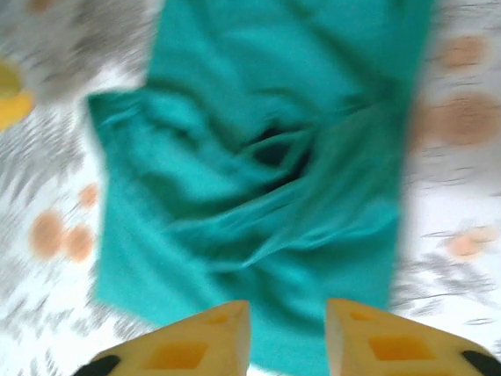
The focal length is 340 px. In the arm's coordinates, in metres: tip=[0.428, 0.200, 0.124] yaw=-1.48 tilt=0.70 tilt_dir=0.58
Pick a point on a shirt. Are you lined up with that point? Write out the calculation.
Shirt: pixel (273, 150)
Where the gripper would land if lowered straight down: (355, 279)
Error right in the picture ≈ -0.041 m
Error up in the picture ≈ 0.074 m
Picture right, in the arm's axes = (cos(yaw), sin(yaw)) = (cos(-1.48), sin(-1.48)) = (0.091, -0.996)
Picture up, in the arm's axes = (-sin(yaw), cos(yaw)) = (0.996, 0.091)
Move = error right * picture right + error up * picture up = -0.041 * (0.091, -0.996) + 0.074 * (0.996, 0.091) = (0.070, 0.048) m
New position = tip + move = (0.428, 0.200) + (0.070, 0.048) = (0.498, 0.248) m
Length of the move = sqrt(0.070^2 + 0.048^2) = 0.085 m
Lined up (within 0.02 m)? 0.085 >= 0.02, so no
